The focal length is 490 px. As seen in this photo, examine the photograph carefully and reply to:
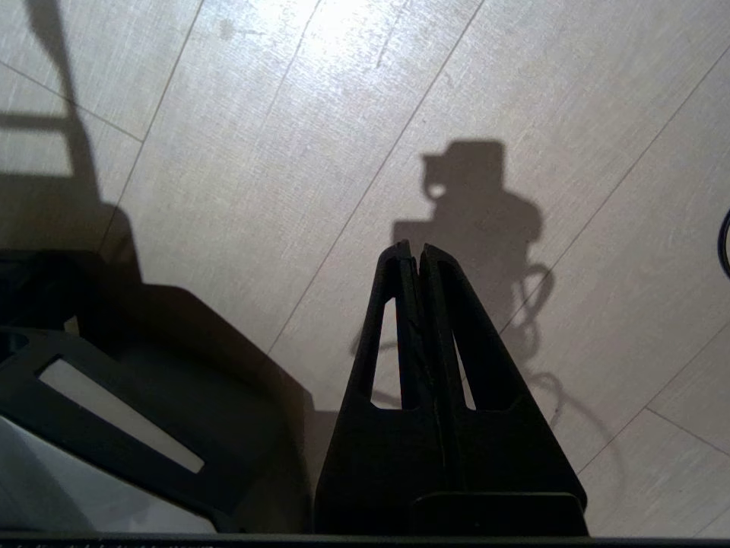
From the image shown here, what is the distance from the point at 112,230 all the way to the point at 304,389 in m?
0.259

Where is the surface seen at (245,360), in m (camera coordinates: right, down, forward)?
(-0.131, 0.095, 0.545)

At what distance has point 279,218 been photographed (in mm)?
482

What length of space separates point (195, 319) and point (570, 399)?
1.397ft

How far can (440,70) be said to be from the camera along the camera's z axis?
42.5cm

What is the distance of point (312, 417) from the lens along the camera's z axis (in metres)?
0.571

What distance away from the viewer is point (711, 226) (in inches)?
18.46

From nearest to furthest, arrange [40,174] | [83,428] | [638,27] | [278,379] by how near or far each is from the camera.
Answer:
[83,428]
[638,27]
[40,174]
[278,379]

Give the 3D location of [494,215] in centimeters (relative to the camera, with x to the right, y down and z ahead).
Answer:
(12.5, -5.6, 47.2)

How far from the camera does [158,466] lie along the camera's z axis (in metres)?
0.314

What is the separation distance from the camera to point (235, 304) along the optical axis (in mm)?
520

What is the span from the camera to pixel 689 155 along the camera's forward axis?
1.455 feet

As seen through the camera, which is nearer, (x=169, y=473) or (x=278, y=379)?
(x=169, y=473)

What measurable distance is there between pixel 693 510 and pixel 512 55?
608mm

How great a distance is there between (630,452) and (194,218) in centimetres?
56.4

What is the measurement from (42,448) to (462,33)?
0.420 metres

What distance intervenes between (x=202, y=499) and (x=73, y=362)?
0.122m

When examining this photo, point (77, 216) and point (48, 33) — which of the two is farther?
point (77, 216)

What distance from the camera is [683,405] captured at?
55.3 cm

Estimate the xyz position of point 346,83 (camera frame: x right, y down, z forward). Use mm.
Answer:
(-16, -167, 432)

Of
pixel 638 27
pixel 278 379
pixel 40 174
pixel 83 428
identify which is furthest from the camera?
pixel 278 379

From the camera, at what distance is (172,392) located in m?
0.432

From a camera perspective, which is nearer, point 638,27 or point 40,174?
point 638,27
